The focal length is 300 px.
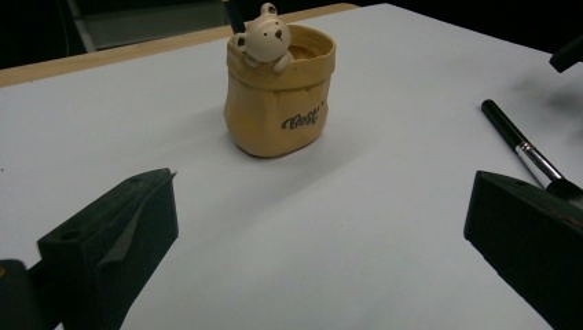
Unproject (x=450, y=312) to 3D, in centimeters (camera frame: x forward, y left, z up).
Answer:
(15.6, -8.3, -7.7)

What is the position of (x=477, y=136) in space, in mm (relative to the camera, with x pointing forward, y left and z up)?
(274, -171, 27)

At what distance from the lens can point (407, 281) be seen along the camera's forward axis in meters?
0.167

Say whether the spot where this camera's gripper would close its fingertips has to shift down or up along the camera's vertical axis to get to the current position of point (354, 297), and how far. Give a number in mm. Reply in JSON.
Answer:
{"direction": "down", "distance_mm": 63}

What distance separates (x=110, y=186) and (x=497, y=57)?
1.623 ft

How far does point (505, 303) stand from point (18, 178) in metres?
0.316

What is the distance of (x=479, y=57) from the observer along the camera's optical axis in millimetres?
414

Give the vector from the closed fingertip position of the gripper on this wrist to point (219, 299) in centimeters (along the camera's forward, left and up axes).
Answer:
(4.0, 4.7, -6.1)

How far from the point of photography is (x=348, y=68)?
14.39 inches

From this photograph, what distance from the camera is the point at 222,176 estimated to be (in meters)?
0.218

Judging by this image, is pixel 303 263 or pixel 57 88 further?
pixel 57 88

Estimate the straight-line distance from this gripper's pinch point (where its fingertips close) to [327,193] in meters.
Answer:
0.101

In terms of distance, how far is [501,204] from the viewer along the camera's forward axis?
7.8cm

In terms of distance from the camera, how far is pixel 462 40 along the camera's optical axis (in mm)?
460

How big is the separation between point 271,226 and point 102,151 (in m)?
0.149

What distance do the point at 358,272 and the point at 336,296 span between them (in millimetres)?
20

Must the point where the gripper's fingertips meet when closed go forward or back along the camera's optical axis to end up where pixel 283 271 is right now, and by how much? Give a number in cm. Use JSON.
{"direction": "forward", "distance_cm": 5.3}

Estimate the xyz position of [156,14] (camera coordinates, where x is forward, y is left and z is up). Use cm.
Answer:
(148.4, 68.1, 75.8)

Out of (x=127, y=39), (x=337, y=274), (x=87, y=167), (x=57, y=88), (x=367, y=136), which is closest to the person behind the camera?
(x=337, y=274)

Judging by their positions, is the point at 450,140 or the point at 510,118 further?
the point at 510,118

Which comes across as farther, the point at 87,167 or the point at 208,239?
the point at 87,167

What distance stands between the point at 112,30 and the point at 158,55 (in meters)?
1.352

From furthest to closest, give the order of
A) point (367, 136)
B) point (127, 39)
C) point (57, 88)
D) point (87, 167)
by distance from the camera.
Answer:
point (127, 39)
point (57, 88)
point (367, 136)
point (87, 167)

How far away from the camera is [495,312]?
0.515 ft

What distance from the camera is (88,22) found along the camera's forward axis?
4.374 feet

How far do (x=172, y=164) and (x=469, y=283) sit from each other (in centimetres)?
21.0

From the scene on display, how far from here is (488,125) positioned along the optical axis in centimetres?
28.9
